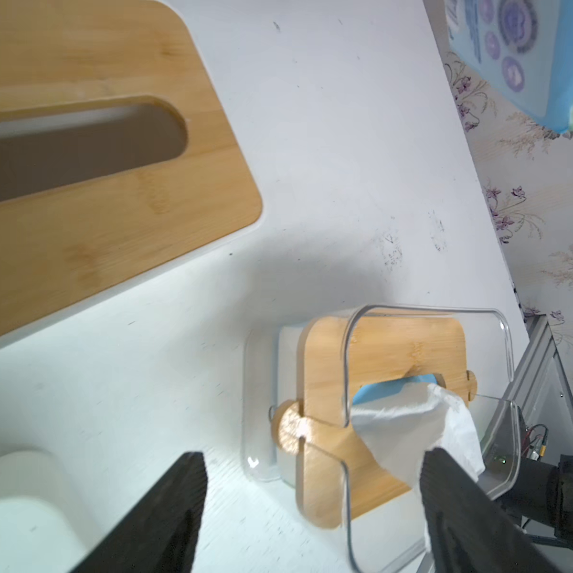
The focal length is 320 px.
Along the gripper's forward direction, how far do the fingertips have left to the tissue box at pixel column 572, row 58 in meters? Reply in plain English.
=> Roughly 0.066 meters.
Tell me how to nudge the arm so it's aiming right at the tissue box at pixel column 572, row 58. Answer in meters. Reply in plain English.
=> You'd go 0.086 meters to the right and 0.102 meters up.
